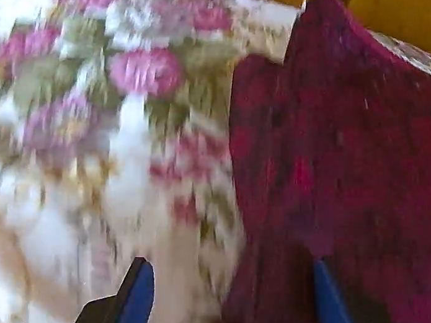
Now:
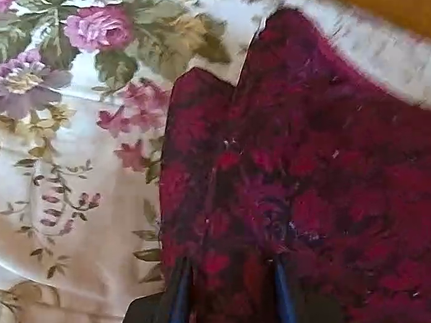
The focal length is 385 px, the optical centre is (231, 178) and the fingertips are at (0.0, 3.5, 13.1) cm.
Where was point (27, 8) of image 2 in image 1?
[71, 47]
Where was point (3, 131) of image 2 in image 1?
[49, 182]
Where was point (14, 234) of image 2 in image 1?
[62, 292]
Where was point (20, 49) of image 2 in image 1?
[65, 92]
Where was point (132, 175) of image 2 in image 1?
[186, 232]
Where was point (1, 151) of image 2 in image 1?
[47, 204]
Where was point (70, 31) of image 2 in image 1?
[117, 74]
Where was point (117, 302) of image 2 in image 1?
out of view
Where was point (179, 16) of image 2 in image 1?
[230, 58]
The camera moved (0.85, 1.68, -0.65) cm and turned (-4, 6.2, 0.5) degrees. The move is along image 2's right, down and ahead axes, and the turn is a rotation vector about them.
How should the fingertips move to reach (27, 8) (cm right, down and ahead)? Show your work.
In image 1: (71, 47)
Lens distortion: too large to triangulate
Estimated depth ≈ 25.1 cm
Right of the camera ≈ -16.1 cm
Down from the camera ≈ -13.4 cm
From the fingertips = (right, down, depth) − fingertips = (-16.1, -13.4, 25.1) − (0.0, 3.5, 13.1) = (-16.1, -16.9, 12.0) cm
If I closed now, would that point be between the fingertips? no
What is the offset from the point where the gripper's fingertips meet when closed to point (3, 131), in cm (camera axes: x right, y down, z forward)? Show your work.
In image 1: (49, 182)
Lens distortion: too large to triangulate
Estimated depth ≈ 19.4 cm
Right of the camera ≈ -13.3 cm
Down from the camera ≈ -2.7 cm
From the fingertips = (right, down, depth) − fingertips = (-13.3, -2.7, 19.4) − (0.0, 3.5, 13.1) = (-13.3, -6.2, 6.3) cm
If I closed now, would that point be between the fingertips? no
